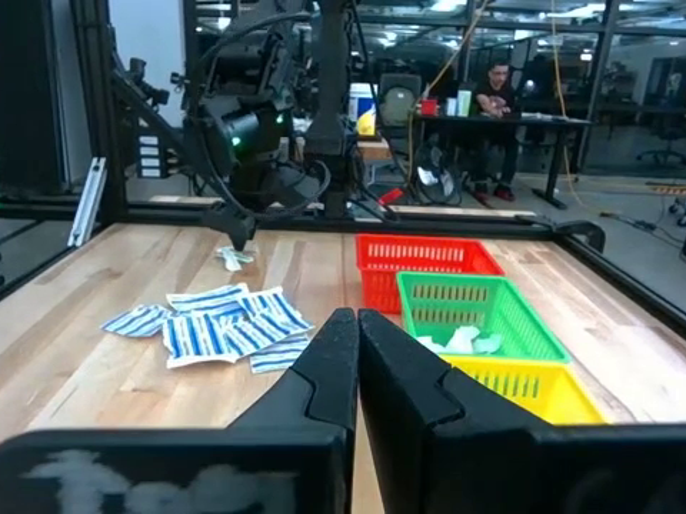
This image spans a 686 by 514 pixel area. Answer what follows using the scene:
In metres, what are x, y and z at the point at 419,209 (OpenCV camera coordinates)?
(0.139, -0.088, 0.865)

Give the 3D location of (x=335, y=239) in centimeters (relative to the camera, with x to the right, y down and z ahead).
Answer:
(-1.3, -2.8, 73.2)

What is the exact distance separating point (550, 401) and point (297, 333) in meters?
0.224

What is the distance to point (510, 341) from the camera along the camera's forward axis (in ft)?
1.418

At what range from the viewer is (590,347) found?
468 mm

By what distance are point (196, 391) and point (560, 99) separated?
15.402 ft

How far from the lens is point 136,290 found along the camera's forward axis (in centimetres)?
52.4

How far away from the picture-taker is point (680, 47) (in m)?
4.260

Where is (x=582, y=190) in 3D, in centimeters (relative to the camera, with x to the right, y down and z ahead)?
(233.4, -65.1, 463.8)

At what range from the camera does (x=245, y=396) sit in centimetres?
36.6

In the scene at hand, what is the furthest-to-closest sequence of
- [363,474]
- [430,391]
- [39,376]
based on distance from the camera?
1. [39,376]
2. [363,474]
3. [430,391]

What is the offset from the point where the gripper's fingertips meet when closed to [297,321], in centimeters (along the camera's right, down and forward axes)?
(-5.1, 4.8, 36.1)

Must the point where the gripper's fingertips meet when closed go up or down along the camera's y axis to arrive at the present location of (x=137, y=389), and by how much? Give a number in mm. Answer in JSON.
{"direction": "down", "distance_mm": 88}

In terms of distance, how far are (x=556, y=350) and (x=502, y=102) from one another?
12.790 ft

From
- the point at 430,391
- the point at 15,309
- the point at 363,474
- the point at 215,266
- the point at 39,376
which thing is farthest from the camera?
the point at 215,266

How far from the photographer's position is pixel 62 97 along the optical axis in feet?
11.326

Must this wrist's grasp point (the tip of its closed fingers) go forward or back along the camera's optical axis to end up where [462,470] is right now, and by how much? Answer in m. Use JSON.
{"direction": "back", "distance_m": 0.057}

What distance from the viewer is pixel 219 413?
1.132 ft

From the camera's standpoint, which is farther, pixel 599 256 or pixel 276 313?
pixel 599 256

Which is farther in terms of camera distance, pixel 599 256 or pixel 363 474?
pixel 599 256

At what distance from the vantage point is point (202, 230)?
737 millimetres

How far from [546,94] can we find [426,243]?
4.384 meters

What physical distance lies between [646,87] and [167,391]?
5.226 metres

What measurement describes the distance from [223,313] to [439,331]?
221 mm

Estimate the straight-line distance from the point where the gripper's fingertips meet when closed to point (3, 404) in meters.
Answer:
0.355

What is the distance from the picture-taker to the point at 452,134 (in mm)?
4197

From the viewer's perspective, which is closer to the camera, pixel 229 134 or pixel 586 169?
pixel 229 134
